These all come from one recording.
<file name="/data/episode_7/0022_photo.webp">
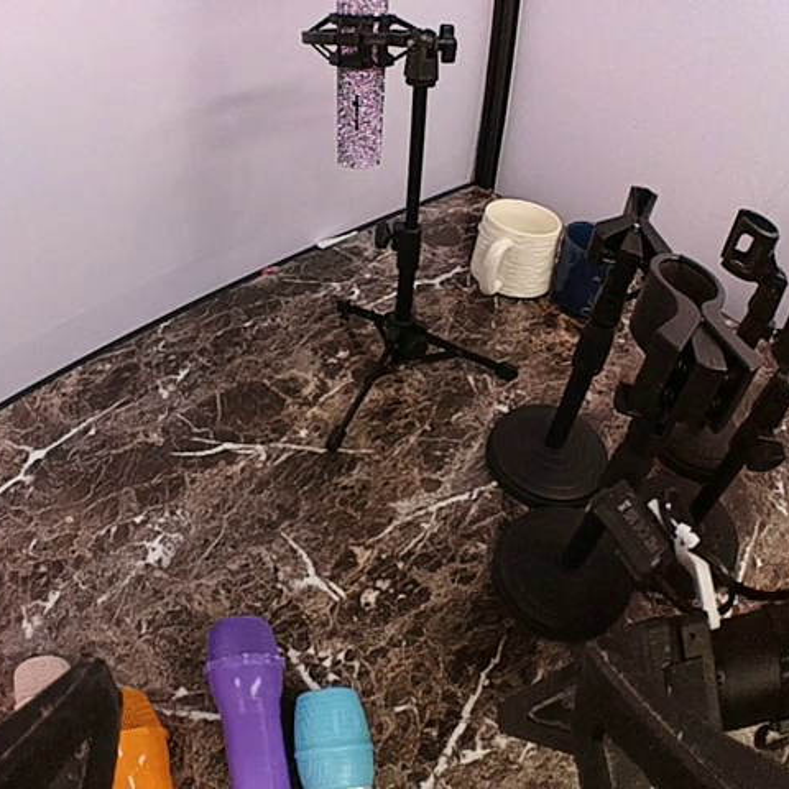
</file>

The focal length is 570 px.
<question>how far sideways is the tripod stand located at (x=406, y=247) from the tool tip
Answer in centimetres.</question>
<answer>Right by 5.3 cm</answer>
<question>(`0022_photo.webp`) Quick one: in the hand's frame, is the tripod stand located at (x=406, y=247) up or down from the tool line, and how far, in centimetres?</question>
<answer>Up by 1.9 cm</answer>
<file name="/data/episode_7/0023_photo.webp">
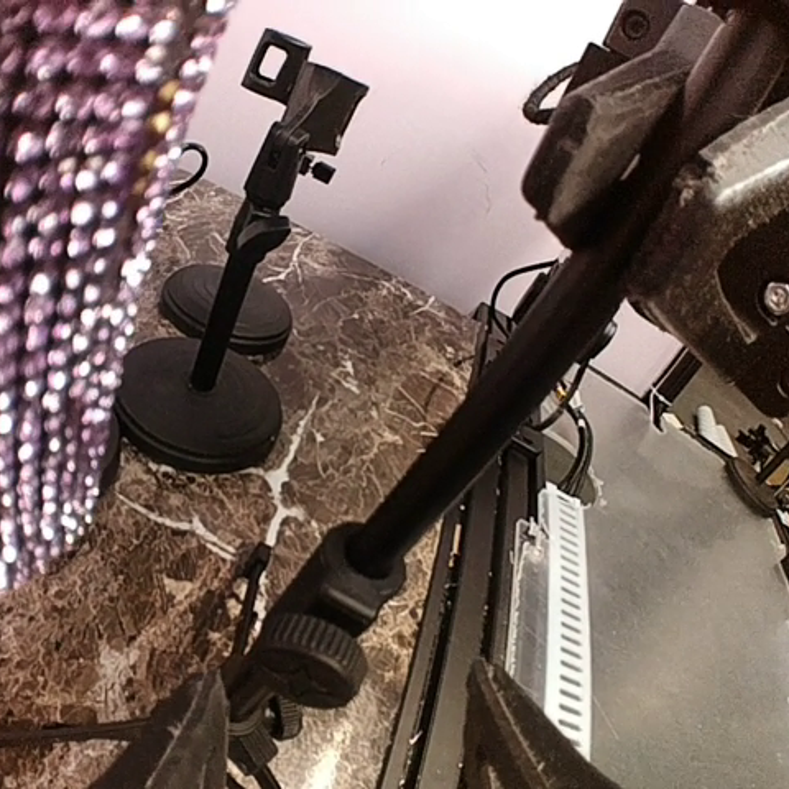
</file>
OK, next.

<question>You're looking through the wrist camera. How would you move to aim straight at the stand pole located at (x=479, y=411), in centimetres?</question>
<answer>Right by 2.0 cm, up by 5.0 cm</answer>
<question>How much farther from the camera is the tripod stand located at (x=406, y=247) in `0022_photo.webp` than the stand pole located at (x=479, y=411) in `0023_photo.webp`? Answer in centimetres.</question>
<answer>34.5 cm</answer>
